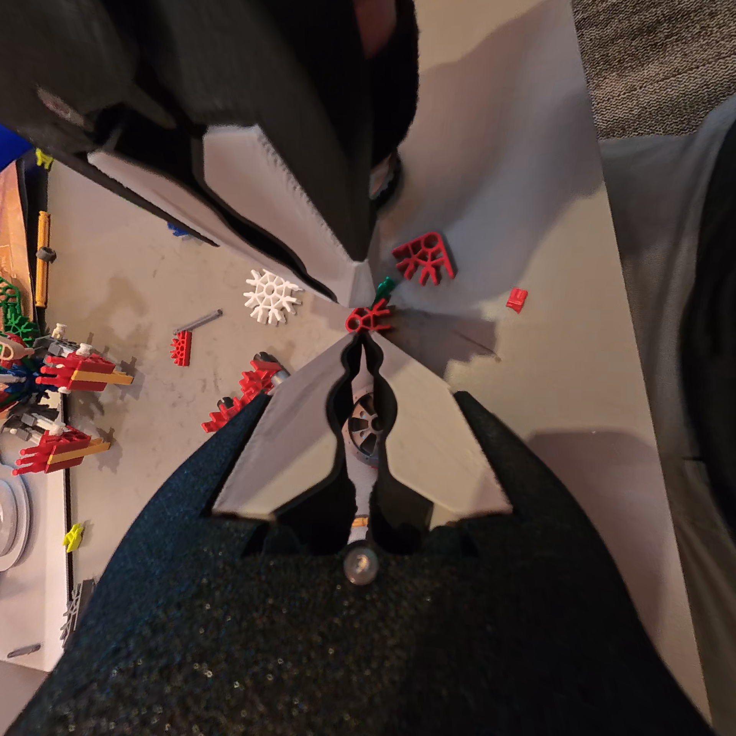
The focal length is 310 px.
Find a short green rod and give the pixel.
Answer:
(385, 287)

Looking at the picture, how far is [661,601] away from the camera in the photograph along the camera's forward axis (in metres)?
0.11

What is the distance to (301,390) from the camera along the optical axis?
9.7 cm

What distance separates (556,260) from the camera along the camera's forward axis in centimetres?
12.9

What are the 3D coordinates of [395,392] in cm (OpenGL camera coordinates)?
(0.9, -0.8, -9.6)

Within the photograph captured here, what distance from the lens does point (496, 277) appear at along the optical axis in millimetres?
137

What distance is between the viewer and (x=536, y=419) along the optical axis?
0.419ft

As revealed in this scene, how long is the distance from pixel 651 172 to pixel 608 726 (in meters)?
0.29

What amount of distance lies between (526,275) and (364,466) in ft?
0.38

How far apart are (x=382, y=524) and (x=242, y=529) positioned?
0.332 feet

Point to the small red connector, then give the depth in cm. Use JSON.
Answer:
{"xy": [367, 316], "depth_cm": 15.4}

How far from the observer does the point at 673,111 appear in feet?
2.30

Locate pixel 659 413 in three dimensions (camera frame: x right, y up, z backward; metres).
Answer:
(0.177, -0.027, -0.188)

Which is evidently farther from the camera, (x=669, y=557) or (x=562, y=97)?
(x=562, y=97)

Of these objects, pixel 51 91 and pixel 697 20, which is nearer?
pixel 51 91

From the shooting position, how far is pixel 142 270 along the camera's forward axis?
22.6 centimetres

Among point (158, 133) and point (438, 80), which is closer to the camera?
point (158, 133)

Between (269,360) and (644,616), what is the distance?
190 mm

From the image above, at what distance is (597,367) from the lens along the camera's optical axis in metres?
0.12

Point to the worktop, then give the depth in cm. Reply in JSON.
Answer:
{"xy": [159, 278], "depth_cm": 21.9}
